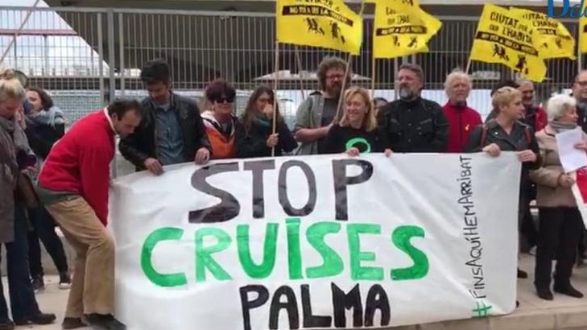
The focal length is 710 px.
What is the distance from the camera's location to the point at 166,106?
5368 millimetres

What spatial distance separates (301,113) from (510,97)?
67.9 inches

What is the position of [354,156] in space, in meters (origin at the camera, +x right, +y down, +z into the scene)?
(0.43, -0.06, 4.99)

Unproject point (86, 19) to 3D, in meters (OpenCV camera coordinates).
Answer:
(-2.14, -1.50, 7.37)

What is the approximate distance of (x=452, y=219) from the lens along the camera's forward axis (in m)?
5.02

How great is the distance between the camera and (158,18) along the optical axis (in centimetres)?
757

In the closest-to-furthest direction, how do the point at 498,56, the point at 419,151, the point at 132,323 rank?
the point at 132,323 < the point at 419,151 < the point at 498,56

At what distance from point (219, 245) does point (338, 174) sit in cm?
96

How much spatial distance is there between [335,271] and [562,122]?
7.38 ft

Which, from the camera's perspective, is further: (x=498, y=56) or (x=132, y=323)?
(x=498, y=56)

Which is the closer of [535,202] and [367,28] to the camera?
[535,202]

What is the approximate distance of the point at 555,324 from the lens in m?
5.06

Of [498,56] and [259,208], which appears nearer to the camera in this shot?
[259,208]

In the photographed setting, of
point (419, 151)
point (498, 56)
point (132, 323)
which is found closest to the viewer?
point (132, 323)

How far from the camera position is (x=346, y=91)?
5.48 meters

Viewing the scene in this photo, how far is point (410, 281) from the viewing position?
4791 millimetres

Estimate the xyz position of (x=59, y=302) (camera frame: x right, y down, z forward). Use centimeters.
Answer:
(-187, 110, 567)

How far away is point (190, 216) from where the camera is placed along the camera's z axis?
4763 mm

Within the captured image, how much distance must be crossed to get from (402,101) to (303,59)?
8.11 ft

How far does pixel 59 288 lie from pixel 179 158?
1.77m

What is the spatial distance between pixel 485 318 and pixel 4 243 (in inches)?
133

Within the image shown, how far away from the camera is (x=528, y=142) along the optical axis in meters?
5.42

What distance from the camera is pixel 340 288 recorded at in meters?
4.66
